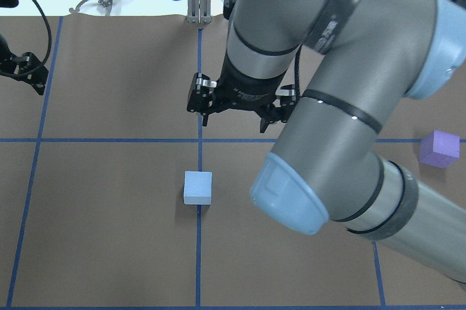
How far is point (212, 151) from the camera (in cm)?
89.4
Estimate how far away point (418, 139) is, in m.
0.902
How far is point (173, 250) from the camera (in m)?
0.800
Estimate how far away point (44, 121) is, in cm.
91.3
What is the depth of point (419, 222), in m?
0.337
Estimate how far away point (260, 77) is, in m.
0.392
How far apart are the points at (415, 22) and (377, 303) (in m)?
0.657
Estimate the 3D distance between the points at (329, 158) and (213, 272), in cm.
54.8
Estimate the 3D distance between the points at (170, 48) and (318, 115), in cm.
79.8
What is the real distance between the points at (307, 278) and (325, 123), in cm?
57.4
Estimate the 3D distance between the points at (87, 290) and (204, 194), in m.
0.325
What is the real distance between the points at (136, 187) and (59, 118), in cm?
28.6
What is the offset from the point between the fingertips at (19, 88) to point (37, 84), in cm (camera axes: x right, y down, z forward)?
5.6, 0.4, -4.3
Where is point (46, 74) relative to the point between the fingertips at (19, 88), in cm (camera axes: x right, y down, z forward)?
7.4, -1.2, -4.8
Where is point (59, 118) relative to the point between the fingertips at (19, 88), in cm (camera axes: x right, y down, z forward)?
-1.9, 1.4, 23.3
